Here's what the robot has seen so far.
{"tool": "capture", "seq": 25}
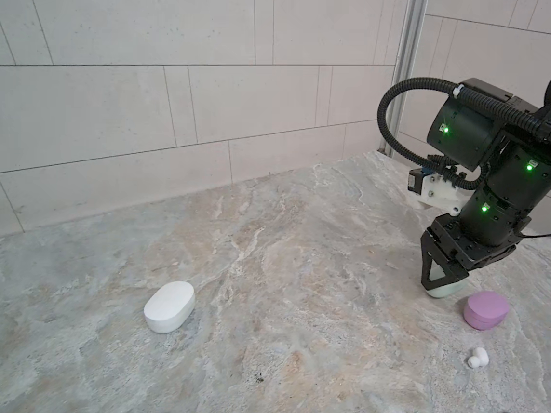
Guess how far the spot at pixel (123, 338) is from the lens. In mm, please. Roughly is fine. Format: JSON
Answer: {"estimate_mm": 352}
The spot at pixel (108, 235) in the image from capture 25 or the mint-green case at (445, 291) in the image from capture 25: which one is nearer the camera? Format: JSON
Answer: {"estimate": "mint-green case at (445, 291) in the image from capture 25"}
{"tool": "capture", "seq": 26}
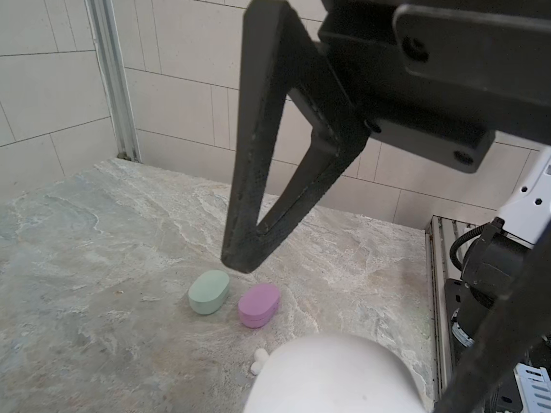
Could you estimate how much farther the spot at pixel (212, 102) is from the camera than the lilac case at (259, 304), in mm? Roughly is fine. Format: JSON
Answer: {"estimate_mm": 349}
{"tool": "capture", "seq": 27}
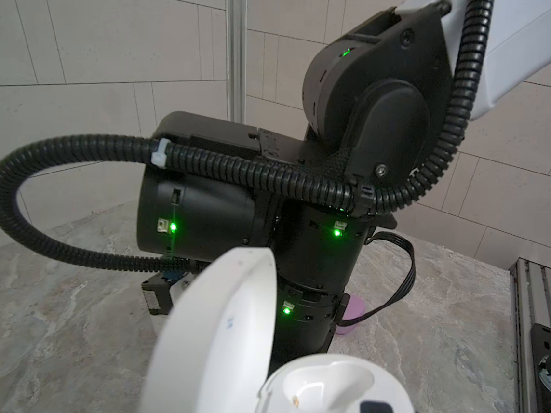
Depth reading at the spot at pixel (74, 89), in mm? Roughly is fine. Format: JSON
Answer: {"estimate_mm": 607}
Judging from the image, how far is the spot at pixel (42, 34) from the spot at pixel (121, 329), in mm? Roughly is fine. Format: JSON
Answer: {"estimate_mm": 416}
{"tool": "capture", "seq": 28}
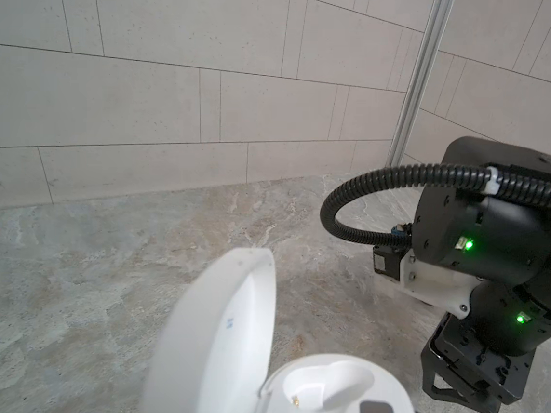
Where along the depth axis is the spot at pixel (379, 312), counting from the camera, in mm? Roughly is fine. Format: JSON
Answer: {"estimate_mm": 403}
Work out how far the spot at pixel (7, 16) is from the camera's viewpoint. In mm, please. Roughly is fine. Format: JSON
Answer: {"estimate_mm": 489}
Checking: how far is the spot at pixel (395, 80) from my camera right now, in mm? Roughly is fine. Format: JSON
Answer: {"estimate_mm": 827}
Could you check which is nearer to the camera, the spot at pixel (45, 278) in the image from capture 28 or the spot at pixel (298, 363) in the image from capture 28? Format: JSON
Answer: {"estimate": "spot at pixel (298, 363) in the image from capture 28"}
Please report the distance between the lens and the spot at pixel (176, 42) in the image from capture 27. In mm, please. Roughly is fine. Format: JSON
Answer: {"estimate_mm": 722}
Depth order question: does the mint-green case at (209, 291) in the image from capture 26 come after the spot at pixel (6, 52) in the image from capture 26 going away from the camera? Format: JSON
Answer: {"estimate": false}
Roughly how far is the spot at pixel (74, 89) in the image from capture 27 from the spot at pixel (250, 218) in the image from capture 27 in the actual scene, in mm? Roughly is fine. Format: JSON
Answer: {"estimate_mm": 560}
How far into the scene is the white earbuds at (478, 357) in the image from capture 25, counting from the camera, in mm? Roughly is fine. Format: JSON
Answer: {"estimate_mm": 308}
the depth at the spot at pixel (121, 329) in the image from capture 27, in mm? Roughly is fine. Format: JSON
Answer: {"estimate_mm": 414}
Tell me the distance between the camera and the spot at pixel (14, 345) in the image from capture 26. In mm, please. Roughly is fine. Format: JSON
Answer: {"estimate_mm": 387}
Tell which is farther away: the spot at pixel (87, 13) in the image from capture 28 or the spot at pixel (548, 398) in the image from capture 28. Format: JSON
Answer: {"estimate": "spot at pixel (87, 13) in the image from capture 28"}
